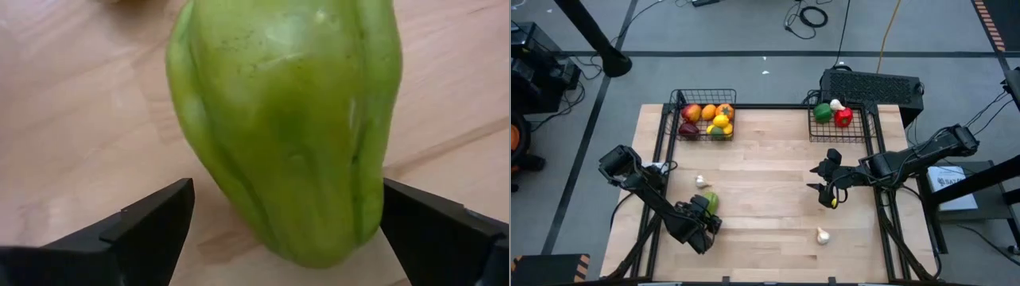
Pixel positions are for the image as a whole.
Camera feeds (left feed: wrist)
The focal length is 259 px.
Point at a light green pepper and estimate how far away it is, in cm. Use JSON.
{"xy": [286, 119], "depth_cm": 6.1}
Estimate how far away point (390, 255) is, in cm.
11.0
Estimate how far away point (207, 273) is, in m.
0.114
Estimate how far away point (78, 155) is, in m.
0.119
